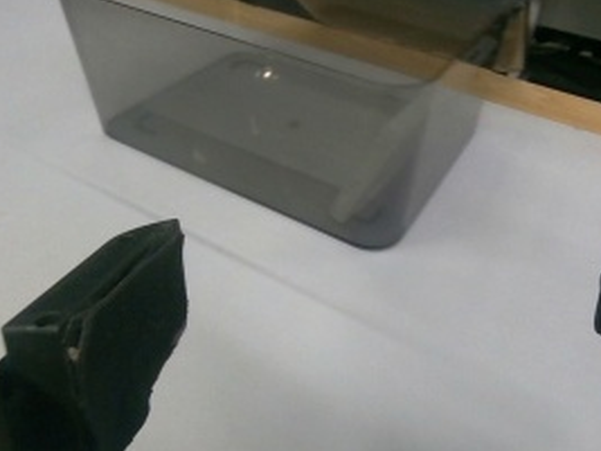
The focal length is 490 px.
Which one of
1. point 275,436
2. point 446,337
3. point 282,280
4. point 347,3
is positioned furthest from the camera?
point 347,3

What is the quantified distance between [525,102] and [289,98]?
289 mm

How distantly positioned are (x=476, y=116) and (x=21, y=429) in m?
0.320

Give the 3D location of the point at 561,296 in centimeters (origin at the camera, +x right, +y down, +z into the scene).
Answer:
(13.4, 3.6, 24.0)

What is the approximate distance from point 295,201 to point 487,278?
110mm

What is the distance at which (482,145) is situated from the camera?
0.339m

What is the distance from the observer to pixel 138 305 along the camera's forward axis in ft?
0.253

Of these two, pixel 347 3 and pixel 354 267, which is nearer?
pixel 354 267

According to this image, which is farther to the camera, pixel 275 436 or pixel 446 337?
pixel 446 337

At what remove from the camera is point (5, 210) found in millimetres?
288

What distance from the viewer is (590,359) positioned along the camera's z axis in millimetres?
214

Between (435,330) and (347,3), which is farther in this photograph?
(347,3)

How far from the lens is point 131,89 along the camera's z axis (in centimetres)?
29.4

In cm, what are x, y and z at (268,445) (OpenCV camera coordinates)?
(-1.2, 8.5, 19.1)

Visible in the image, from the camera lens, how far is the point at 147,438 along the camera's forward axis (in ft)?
0.637

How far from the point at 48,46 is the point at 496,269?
1.373ft

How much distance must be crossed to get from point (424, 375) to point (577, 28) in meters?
1.642

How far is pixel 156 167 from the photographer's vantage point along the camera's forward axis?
317 mm

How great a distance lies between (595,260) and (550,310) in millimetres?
52

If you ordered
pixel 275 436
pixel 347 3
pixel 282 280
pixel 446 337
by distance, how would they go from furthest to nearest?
1. pixel 347 3
2. pixel 282 280
3. pixel 446 337
4. pixel 275 436

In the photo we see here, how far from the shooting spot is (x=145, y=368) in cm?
8.0

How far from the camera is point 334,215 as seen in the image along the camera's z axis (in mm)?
261

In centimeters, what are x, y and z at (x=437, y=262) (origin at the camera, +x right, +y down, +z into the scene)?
(7.4, 2.0, 25.8)
